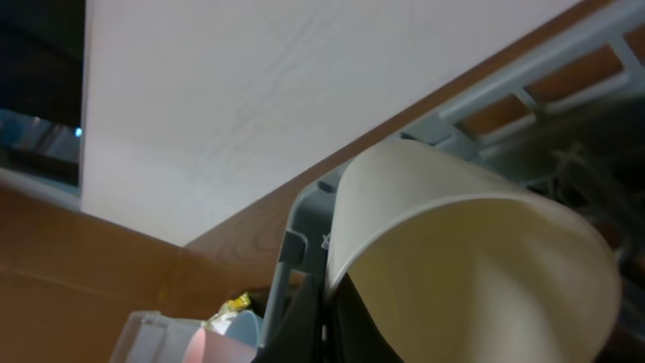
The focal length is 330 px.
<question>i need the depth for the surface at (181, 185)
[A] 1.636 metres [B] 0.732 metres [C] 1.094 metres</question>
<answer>B</answer>
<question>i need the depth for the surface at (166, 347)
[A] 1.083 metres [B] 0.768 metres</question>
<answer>B</answer>
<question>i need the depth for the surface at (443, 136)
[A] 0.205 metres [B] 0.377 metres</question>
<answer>A</answer>
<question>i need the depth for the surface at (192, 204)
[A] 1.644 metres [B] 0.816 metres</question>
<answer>B</answer>
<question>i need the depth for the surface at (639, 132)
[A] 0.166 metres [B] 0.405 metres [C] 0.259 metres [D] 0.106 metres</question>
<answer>A</answer>
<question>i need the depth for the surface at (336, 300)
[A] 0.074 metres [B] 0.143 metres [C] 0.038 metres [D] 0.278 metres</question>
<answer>A</answer>
